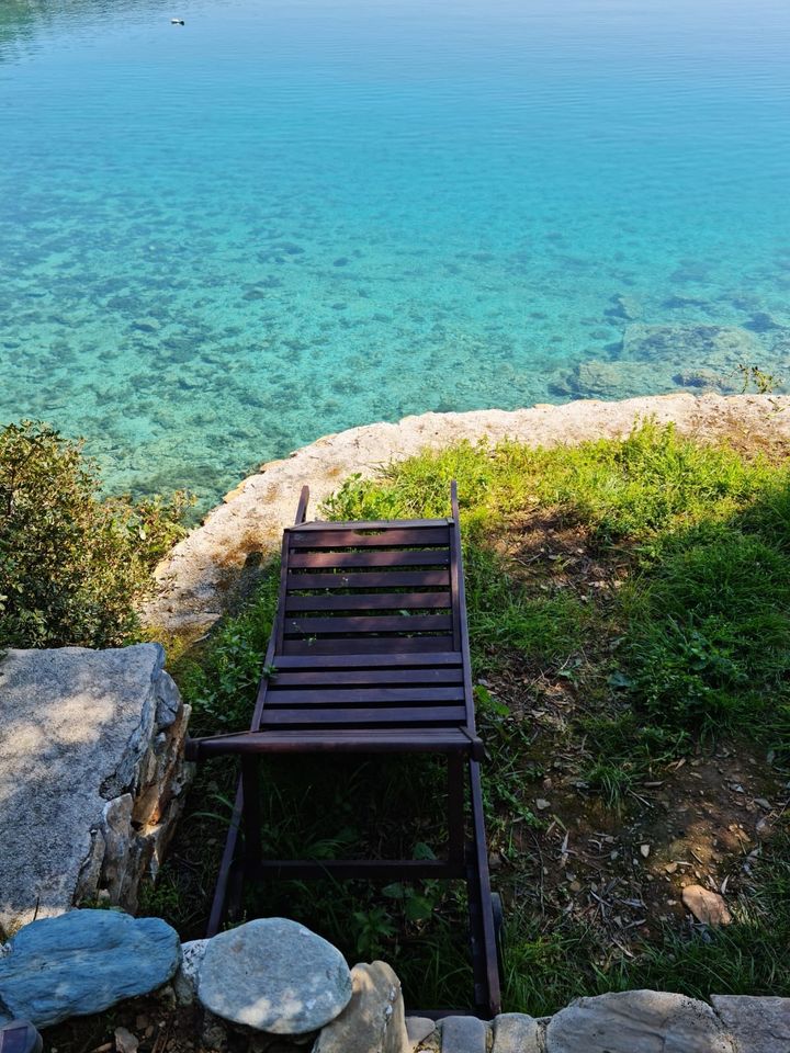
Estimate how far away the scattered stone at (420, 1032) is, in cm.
237.4
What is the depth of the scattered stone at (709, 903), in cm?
308.4
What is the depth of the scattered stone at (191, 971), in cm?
221.9
